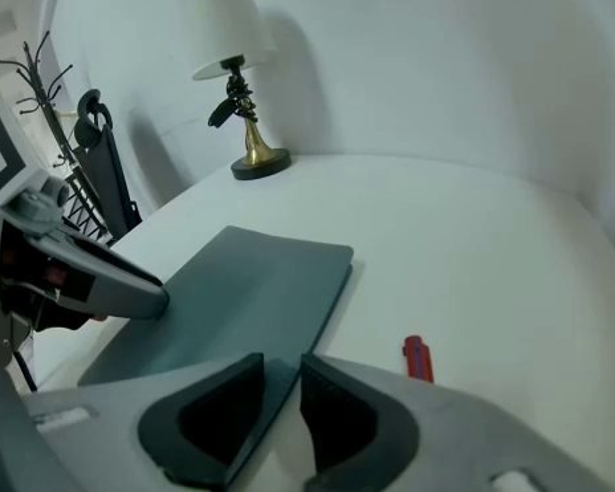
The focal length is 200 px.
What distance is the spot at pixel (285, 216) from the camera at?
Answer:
Approx. 25.6 cm.
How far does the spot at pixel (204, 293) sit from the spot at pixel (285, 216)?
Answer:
Approx. 14.4 cm.
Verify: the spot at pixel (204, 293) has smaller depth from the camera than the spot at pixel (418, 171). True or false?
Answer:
True.
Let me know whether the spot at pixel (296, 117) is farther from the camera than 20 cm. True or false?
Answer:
True.
